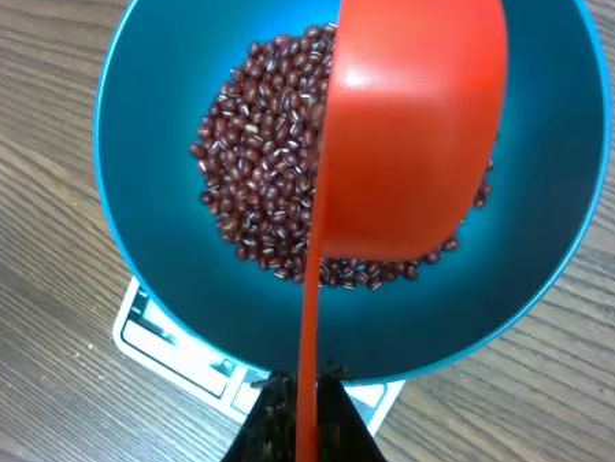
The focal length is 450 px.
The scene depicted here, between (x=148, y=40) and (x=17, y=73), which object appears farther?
(x=17, y=73)

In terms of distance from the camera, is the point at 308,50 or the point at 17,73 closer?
the point at 308,50

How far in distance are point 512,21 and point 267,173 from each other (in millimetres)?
109

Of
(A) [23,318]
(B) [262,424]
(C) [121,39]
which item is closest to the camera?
(B) [262,424]

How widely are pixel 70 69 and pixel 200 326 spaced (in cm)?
20.9

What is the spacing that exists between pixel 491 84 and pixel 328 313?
0.12 metres

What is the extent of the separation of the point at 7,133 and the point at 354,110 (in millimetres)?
278

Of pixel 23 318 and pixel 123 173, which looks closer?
pixel 123 173

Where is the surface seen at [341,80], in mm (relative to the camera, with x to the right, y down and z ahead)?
(7, -30, 87)

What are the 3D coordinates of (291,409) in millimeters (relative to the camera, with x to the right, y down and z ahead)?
(-3, 29, 73)

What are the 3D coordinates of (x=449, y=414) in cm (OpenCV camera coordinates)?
(7.6, 9.7, 23.4)

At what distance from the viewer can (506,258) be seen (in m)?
0.16

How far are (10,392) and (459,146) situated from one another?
1.019 ft

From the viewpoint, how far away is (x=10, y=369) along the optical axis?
0.28 meters

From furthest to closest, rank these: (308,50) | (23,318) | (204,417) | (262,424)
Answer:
(23,318)
(204,417)
(308,50)
(262,424)

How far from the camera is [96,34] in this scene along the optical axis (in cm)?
27.1

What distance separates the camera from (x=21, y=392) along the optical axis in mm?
277

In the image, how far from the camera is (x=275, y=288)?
0.20 meters

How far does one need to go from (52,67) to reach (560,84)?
0.918ft

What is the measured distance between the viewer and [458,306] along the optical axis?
163mm

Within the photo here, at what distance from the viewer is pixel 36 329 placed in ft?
0.90

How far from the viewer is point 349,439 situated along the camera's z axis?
6.4 cm

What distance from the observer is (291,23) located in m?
0.20
